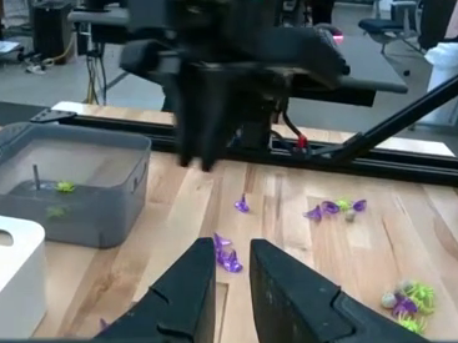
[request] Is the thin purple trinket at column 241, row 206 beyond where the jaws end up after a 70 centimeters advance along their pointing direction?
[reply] No.
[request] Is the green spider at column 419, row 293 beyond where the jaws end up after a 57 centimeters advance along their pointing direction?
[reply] No.
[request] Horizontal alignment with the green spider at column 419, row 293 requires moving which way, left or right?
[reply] right
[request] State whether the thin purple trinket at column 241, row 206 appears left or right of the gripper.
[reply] right
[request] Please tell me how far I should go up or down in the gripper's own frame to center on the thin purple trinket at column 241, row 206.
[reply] Down: 15.0 centimeters.
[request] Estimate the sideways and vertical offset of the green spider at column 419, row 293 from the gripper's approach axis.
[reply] Right: 20.6 centimeters / down: 17.7 centimeters.
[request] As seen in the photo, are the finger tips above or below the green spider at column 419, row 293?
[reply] Above.
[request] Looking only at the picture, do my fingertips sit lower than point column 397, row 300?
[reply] No.
